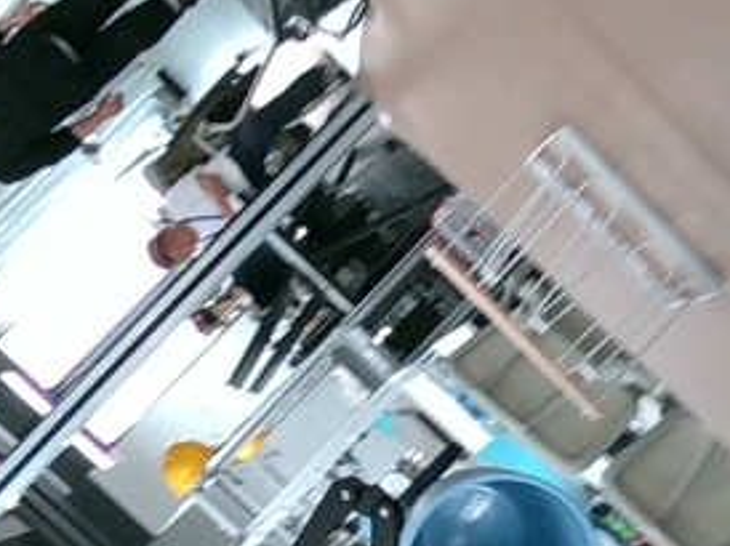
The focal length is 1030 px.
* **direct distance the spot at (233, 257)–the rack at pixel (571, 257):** 0.49 meters
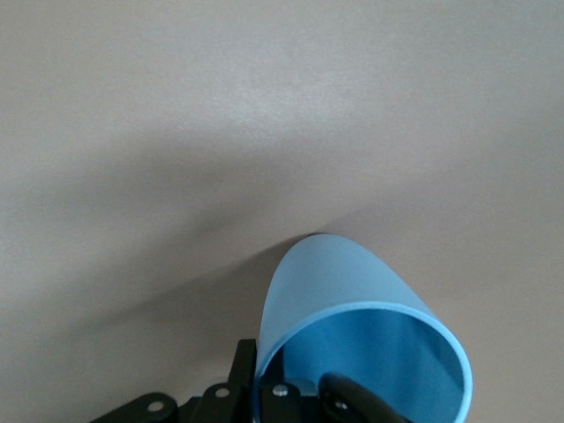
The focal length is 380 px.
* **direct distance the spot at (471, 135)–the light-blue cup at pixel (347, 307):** 0.16 meters
